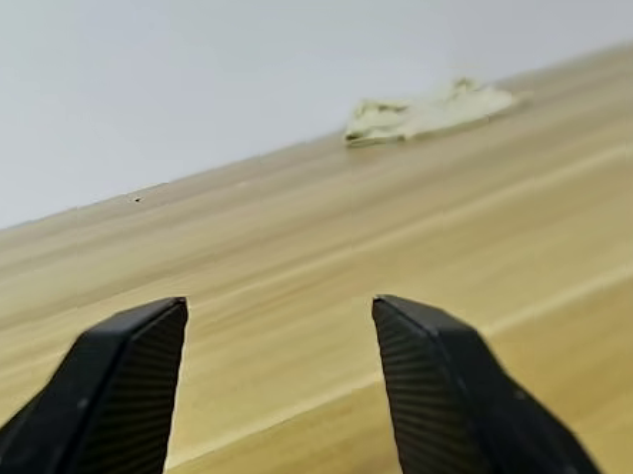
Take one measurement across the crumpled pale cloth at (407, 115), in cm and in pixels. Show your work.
Real size ~ 22.7 cm
Endpoints: (345, 130), (509, 92)
Size in the image = sqrt((509 - 345)**2 + (130 - 92)**2) = 168 px
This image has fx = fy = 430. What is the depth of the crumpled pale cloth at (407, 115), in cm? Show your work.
Depth = focal length * real size / size in the image = 430 * 22.7 / 168 = 58.1 cm
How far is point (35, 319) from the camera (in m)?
0.330
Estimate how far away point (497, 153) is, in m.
0.418
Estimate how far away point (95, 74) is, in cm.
57.1
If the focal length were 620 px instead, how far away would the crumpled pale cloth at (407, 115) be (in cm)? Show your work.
Depth = focal length * real size / size in the image = 620 * 22.7 / 168 = 83.8 cm
